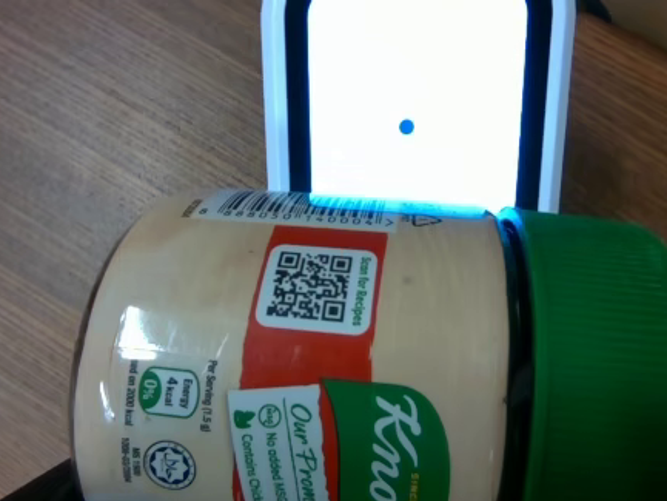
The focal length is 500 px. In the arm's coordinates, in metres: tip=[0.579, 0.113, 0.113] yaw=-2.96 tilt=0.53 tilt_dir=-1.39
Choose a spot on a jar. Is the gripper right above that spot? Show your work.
Jar: pixel (387, 378)
Going straight down, the gripper lands at: (359, 459)
Gap right in the picture ~ 0.003 m
Gap up in the picture ~ 0.019 m
Picture right, in the arm's axes = (cos(yaw), sin(yaw)) = (cos(-2.96), sin(-2.96)) = (-0.984, -0.181)
Picture up, in the arm's axes = (-sin(yaw), cos(yaw)) = (0.181, -0.984)
Move = gap right * picture right + gap up * picture up = 0.003 * (-0.984, -0.181) + 0.019 * (0.181, -0.984) = (0.000, -0.019) m
New position = tip + move = (0.579, 0.113) + (0.000, -0.019) = (0.579, 0.094) m
Length of the move = sqrt(0.000**2 + (-0.019)**2) = 0.019 m
Lined up (within 0.02 m)? 0.019 < 0.02, so yes
